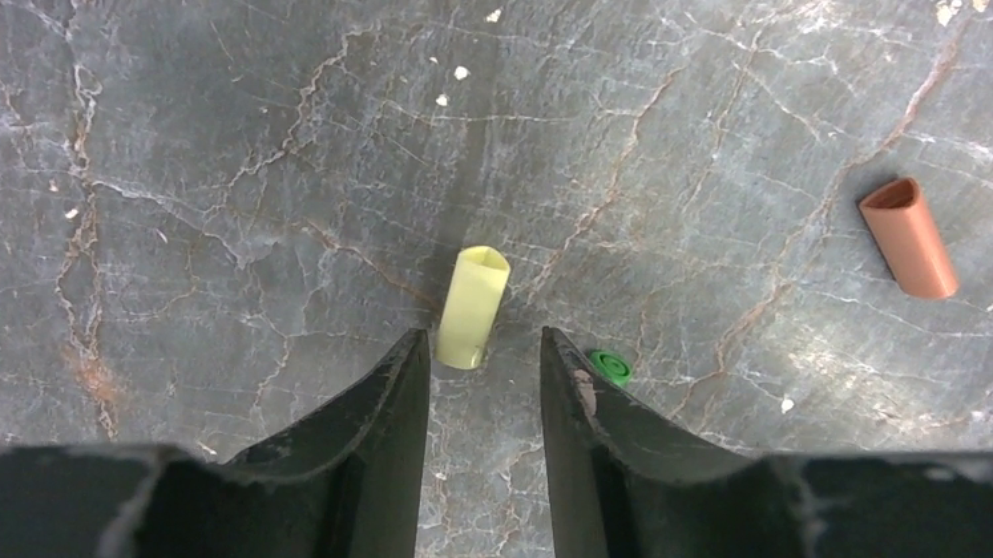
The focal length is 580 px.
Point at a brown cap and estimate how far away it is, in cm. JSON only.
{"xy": [895, 209], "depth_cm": 13.1}
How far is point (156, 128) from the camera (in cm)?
13.1
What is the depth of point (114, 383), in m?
0.164
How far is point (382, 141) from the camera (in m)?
0.133
